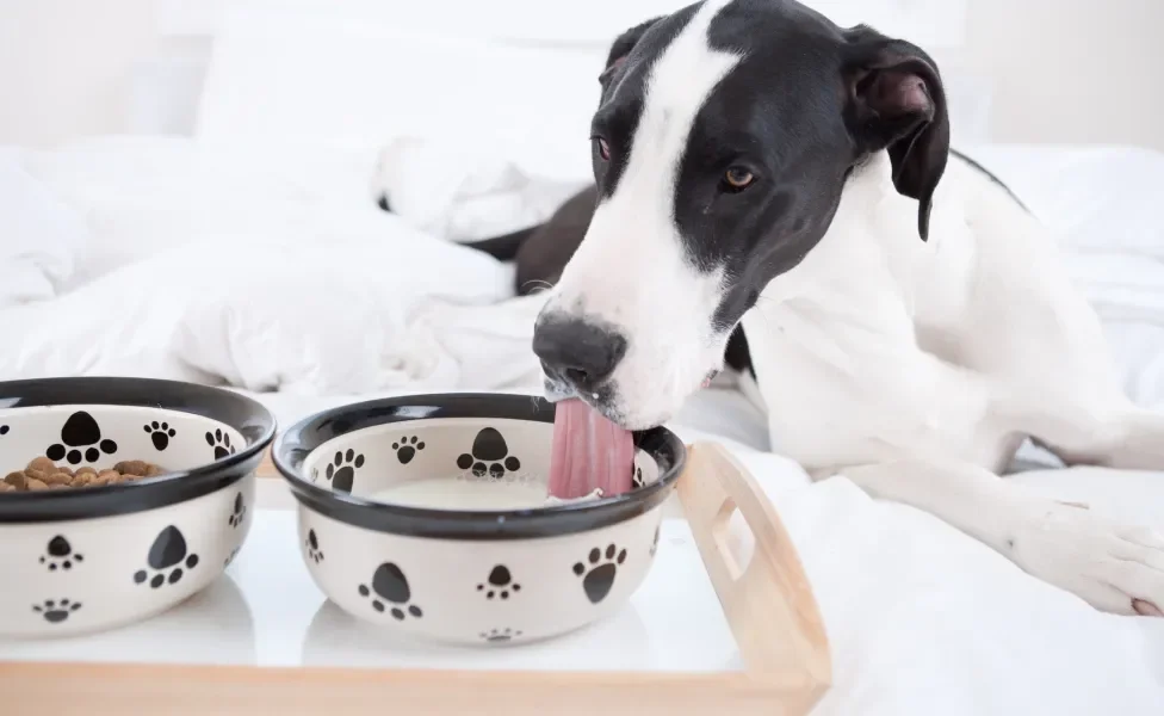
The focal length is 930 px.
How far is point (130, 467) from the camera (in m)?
0.686
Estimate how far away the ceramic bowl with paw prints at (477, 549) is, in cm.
54.9
